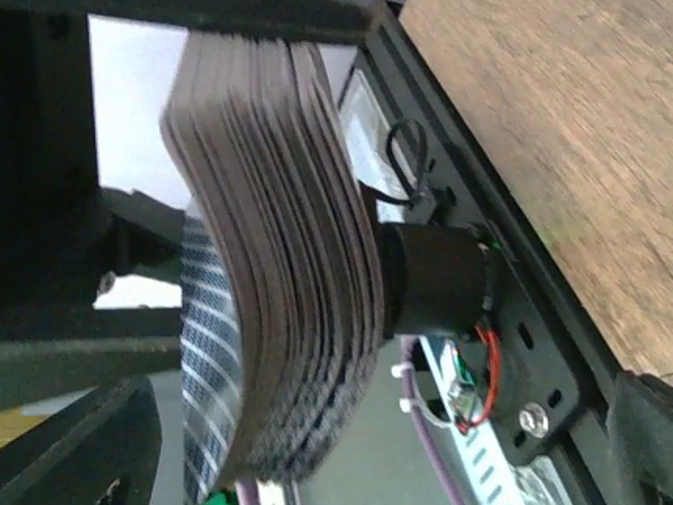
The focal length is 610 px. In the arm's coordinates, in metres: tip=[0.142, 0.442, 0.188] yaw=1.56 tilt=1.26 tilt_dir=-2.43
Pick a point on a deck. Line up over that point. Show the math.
Deck: at (286, 269)
Going straight down, the gripper lands at: (383, 410)
Error right in the image: about 0.027 m, ignoring height (the point only appears left of the landing spot because of the viewpoint)
Error up in the image: about 0.014 m
Image right, in the arm's axes = (cos(yaw), sin(yaw)) = (cos(1.56), sin(1.56)) = (0.011, 1.000)
Image up, in the arm's axes = (-sin(yaw), cos(yaw)) = (-1.000, 0.011)
Move = error right * image right + error up * image up = 0.027 * (0.011, 1.000) + 0.014 * (-1.000, 0.011) = (-0.014, 0.027) m
Target = tip + move = (0.142, 0.442) + (-0.014, 0.027) = (0.128, 0.469) m
Distance to move = sqrt((-0.014)^2 + 0.027^2) = 0.030 m
Lined up already (within 0.02 m)? 0.030 >= 0.02, so no
